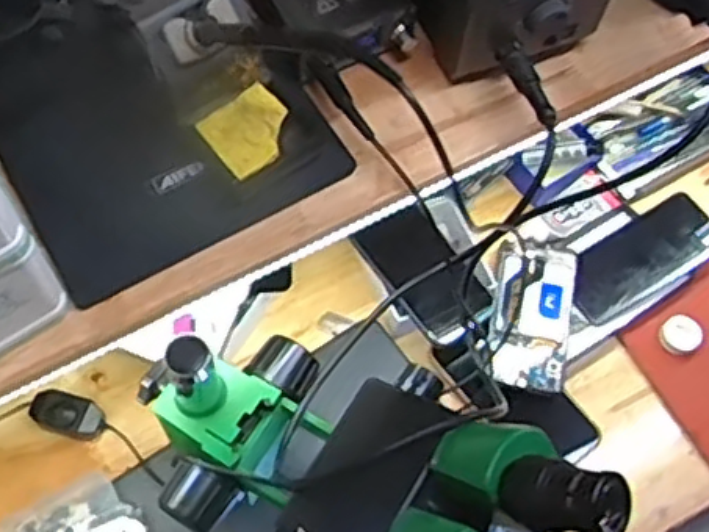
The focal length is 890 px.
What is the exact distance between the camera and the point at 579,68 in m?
0.624

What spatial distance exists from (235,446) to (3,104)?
10.95 inches

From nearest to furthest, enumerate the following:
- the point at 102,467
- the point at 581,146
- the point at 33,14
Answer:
1. the point at 33,14
2. the point at 102,467
3. the point at 581,146

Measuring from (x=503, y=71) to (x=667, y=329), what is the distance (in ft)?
1.146

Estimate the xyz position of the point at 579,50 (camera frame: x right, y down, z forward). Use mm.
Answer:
(157, -150, 630)

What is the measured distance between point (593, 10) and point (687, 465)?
1.353 ft

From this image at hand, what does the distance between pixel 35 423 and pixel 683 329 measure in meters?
0.590

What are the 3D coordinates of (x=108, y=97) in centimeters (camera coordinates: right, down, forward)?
(-16.9, -11.6, 61.0)

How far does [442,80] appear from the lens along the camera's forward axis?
2.040 ft

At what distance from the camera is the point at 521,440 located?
0.498 metres

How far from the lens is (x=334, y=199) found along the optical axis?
577 millimetres

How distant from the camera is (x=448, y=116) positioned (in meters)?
0.605

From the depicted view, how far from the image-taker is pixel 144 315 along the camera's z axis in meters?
0.535

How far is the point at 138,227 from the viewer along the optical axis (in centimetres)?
56.5

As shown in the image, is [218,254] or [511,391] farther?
[511,391]

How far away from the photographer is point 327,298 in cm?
85.7

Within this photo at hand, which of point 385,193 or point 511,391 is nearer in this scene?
point 385,193

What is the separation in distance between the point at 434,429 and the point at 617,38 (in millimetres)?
316

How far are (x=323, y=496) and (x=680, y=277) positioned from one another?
1.557 feet

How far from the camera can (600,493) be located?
44.5cm

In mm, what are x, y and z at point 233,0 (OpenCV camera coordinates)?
(-73, -161, 541)

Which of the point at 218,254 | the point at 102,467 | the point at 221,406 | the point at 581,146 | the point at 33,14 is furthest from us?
the point at 581,146

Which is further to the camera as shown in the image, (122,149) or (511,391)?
(511,391)
